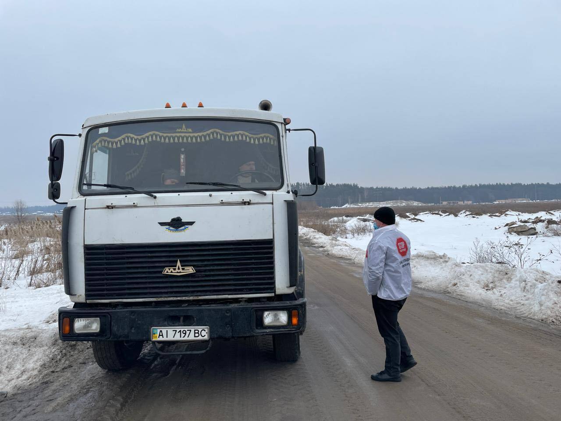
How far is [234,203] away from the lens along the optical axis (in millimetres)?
4137

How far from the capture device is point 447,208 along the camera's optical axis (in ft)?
244

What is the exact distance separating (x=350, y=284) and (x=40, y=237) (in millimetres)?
10175

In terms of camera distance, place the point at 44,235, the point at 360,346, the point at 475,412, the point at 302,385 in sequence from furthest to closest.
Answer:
the point at 44,235 > the point at 360,346 > the point at 302,385 > the point at 475,412

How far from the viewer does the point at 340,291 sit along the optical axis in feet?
30.8

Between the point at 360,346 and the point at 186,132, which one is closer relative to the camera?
the point at 186,132

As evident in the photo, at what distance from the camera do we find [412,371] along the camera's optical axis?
4.66 metres

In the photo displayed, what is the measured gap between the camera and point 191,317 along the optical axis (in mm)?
4023

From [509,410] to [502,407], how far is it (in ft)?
0.23

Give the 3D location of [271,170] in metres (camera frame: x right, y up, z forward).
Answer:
(-0.10, 0.43, 4.62)

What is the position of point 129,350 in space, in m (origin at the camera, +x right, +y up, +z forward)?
(-1.81, -1.68, 5.21)

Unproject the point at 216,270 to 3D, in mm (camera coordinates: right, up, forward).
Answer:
(-594, -557, 4035)

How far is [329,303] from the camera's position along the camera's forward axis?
8.19m

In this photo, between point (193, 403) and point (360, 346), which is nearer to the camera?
point (193, 403)

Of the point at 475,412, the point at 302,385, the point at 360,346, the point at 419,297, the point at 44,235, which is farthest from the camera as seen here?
the point at 44,235

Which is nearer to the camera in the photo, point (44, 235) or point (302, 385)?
point (302, 385)

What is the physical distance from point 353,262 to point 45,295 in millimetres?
9911

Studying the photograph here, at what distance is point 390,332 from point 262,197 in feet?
6.14

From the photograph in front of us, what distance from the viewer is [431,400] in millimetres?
3871

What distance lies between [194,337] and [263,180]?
5.56 feet

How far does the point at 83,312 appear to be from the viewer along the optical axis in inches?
157

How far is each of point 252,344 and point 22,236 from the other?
37.0 feet

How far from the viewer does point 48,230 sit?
49.0 feet
